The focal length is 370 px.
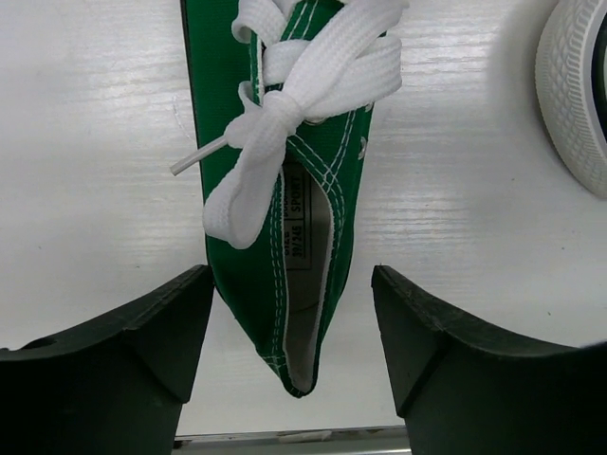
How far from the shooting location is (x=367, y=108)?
0.440 ft

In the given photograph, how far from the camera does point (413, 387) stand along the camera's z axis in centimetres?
10.0

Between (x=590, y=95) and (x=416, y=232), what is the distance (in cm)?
9.0

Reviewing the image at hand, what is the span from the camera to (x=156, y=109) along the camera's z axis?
17.1 cm

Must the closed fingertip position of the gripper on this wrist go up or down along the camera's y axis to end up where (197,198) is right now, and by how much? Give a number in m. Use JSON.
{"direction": "up", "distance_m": 0.033}

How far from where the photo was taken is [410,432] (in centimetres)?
10.5

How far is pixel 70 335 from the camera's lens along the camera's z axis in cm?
8.2

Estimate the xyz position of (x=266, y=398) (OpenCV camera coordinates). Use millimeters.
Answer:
(-23, 99, 220)

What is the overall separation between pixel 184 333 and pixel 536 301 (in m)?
0.188

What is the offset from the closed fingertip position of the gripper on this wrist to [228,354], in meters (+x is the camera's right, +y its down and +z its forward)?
(-0.039, 0.053, 0.061)

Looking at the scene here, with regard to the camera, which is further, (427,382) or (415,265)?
(415,265)

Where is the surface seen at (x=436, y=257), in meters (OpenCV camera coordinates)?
(0.069, 0.013, 0.196)

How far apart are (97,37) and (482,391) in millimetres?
193

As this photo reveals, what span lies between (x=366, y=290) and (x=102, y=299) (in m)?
0.142

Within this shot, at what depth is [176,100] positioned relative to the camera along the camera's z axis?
17.0 cm

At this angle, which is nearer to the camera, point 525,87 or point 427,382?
point 427,382

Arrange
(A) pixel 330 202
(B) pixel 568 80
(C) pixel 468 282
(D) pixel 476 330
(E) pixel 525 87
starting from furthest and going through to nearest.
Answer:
(C) pixel 468 282
(E) pixel 525 87
(B) pixel 568 80
(A) pixel 330 202
(D) pixel 476 330

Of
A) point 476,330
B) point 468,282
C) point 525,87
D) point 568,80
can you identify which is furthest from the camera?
point 468,282

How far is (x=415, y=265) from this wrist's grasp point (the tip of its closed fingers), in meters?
0.080

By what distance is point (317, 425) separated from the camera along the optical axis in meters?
0.227

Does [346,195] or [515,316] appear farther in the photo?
[515,316]

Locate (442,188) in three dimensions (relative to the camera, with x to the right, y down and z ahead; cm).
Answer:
(6.8, -2.2, 18.5)

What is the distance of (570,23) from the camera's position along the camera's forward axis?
0.138 meters

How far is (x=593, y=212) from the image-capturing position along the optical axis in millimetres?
190

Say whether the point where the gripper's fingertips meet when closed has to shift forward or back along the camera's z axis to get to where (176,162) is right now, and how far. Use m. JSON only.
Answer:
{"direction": "forward", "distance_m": 0.029}

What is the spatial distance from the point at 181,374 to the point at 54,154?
0.425 ft

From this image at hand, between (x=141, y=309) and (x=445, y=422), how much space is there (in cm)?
7.8
